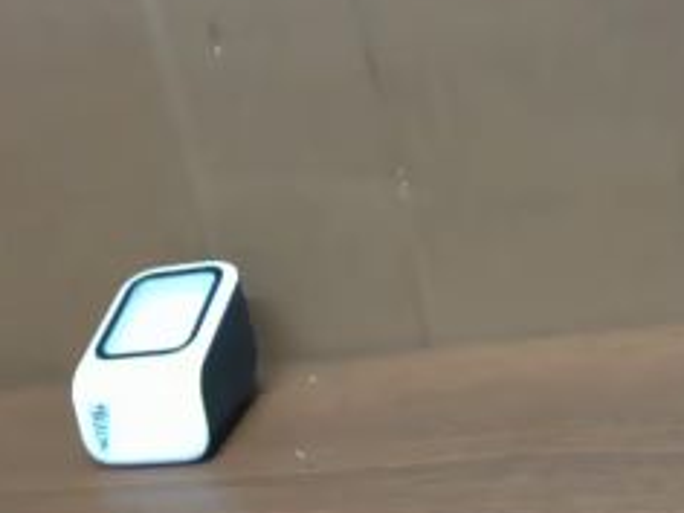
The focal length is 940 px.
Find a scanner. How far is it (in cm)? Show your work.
Position in the image: (166, 360)
Edge pixels: (79, 363), (256, 363)
Apparent size = 256 - 79 = 177 px
Physical size ~ 11.1 cm
Depth = focal length * physical size / apparent size = 940 * 11.1 / 177 = 58.9 cm
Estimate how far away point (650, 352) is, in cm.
57.5
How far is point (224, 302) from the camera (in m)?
0.59
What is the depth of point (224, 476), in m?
0.55
